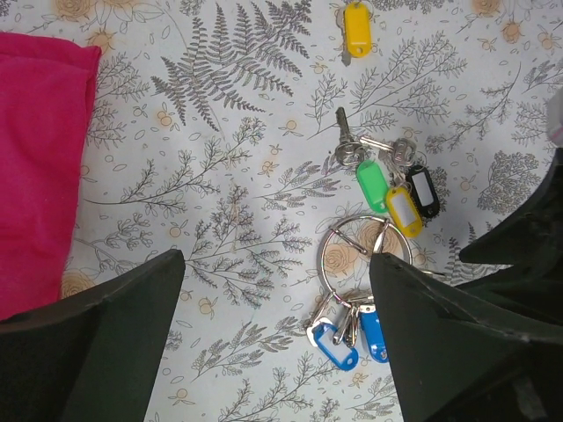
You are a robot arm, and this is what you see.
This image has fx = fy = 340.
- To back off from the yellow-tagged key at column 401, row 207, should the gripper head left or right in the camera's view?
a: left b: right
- a
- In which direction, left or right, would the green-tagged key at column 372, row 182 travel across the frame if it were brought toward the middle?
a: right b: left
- b
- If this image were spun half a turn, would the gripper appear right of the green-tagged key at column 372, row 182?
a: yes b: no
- a
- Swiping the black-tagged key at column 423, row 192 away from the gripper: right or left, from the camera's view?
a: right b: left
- a
